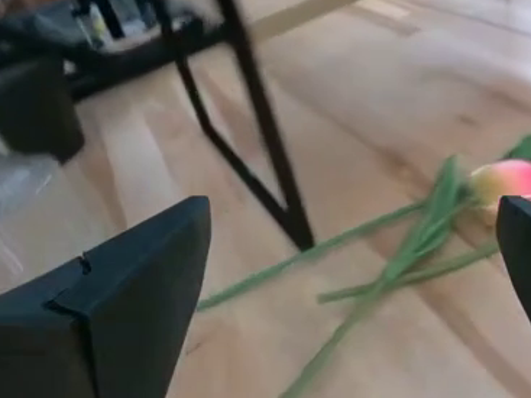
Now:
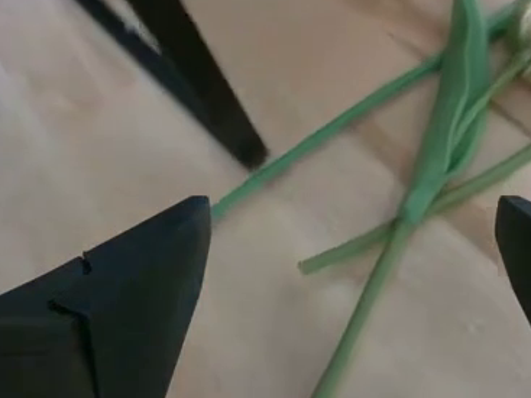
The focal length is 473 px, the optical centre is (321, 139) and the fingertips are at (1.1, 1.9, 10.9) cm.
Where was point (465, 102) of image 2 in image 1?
[430, 217]
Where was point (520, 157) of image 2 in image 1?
[466, 257]
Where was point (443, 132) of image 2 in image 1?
[417, 236]
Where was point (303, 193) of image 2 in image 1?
[330, 268]
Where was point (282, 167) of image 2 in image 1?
[320, 251]
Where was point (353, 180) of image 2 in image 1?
[361, 261]
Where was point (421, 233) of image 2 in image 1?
[396, 293]
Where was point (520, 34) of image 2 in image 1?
[468, 186]
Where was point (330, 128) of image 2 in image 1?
[352, 232]
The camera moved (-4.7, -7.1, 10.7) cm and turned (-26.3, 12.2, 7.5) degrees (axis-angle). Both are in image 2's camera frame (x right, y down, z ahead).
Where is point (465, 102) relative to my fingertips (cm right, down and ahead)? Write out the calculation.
Same point in image 1: (430, 217)
Lens distortion: small
With the camera's turn undone = (430, 217) rotated by (26.3, -12.2, -7.5) degrees = (323, -13)
Disparity in x = 323 − 465 = -142 px
Pixels from centre = 323 − 321 = 2 px
Depth = (focal length × move right − pixels from centre × move ahead) ÷ disparity = (473 × (-4.7) − 2 × 10.7) ÷ (-142) = (-2223.1 − 21.4) ÷ (-142) = -2244.5 ÷ (-142) = 15.8 cm
Right of the camera = (x − centre x) × depth ÷ focal length = (465 − 321) × 15.8 ÷ 473 = 4.8 cm
Down from the camera = (y − centre y) × depth ÷ focal length = (102 − 139) × 15.8 ÷ 473 = -1.2 cm
From the fingertips = (right, down, depth) − fingertips = (4.8, -1.2, 15.8) − (1.1, 1.9, 10.9) = (3.7, -3.1, 4.9) cm
Between the fingers? no
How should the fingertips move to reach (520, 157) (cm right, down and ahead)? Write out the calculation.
Same point in image 1: (466, 257)
Lens distortion: small
With the camera's turn undone = (466, 257) rotated by (26.3, -12.2, -7.5) degrees = (359, 23)
Disparity in x = 359 − 520 = -161 px
Pixels from centre = 359 − 321 = 38 px
Depth = (focal length × move right − pixels from centre × move ahead) ÷ disparity = (473 × (-4.7) − 38 × 10.7) ÷ (-161) = (-2223.1 − 406.6) ÷ (-161) = -2629.7 ÷ (-161) = 16.3 cm
Right of the camera = (x − centre x) × depth ÷ focal length = (520 − 321) × 16.3 ÷ 473 = 6.9 cm
Down from the camera = (y − centre y) × depth ÷ focal length = (157 − 139) × 16.3 ÷ 473 = 0.6 cm
From the fingertips = (right, down, depth) − fingertips = (6.9, 0.6, 16.3) − (1.1, 1.9, 10.9) = (5.8, -1.3, 5.4) cm
Between the fingers? no
